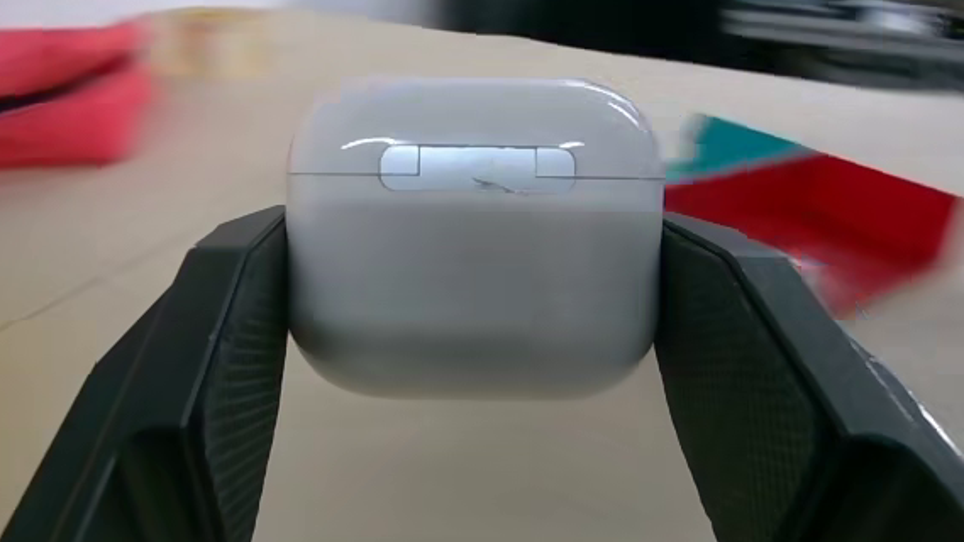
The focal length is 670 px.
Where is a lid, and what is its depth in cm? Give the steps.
Location: (578, 129)
Endpoints: (304, 125), (650, 130)
Size in the image = sqrt((650 - 304)^2 + (130 - 125)^2) = 346 px
Real size: about 4.6 cm
Depth = focal length * real size / size in the image = 670 * 4.6 / 346 = 8.9 cm
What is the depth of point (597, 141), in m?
0.09
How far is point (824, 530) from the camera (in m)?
0.06
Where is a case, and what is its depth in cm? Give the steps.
Location: (476, 219)
Endpoints: (292, 238), (658, 238)
Size in the image = 658 - 292 = 366 px
Real size: about 4.8 cm
Depth = focal length * real size / size in the image = 670 * 4.8 / 366 = 8.8 cm
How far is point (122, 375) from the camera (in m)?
0.06
